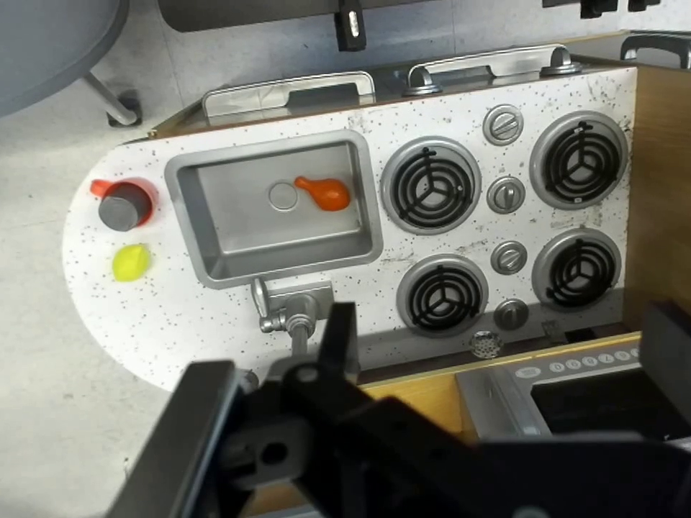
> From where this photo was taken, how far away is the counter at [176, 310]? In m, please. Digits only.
0.735
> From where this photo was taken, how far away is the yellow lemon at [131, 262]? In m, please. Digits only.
0.693
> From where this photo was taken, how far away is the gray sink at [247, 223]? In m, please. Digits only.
0.756
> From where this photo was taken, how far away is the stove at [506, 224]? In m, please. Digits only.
0.706
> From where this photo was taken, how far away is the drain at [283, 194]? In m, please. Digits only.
0.744
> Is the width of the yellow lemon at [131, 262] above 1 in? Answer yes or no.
Yes.
